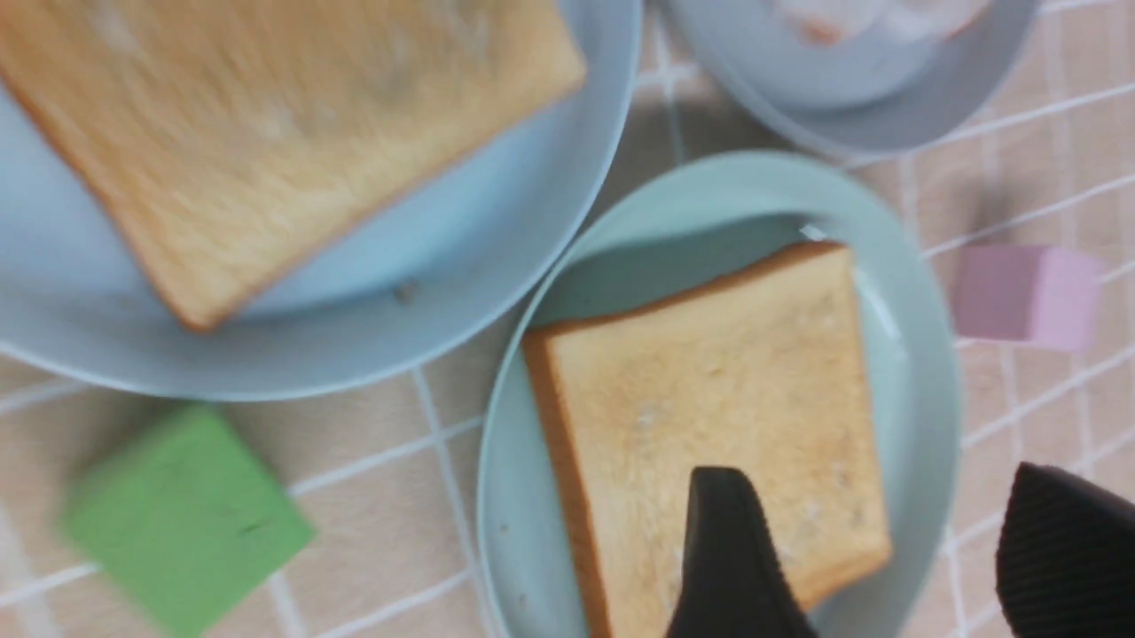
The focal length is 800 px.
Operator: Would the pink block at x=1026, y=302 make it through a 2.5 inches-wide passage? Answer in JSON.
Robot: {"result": true}
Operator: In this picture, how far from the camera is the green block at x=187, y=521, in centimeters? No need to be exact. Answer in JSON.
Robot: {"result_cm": 16}
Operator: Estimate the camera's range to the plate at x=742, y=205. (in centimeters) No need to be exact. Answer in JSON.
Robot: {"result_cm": 26}
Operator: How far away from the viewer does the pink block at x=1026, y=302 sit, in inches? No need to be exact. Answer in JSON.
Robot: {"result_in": 12}
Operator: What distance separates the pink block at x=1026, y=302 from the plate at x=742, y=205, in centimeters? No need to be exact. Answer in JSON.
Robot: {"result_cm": 12}
